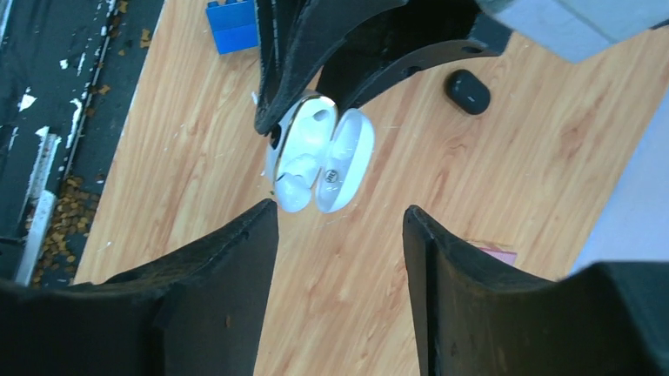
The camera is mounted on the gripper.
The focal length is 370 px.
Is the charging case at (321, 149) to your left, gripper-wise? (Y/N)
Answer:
Y
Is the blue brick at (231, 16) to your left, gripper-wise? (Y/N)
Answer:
Y
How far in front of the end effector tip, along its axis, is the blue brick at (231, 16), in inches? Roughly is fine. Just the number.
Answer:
9
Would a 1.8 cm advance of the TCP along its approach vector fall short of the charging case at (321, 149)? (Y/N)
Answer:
Y
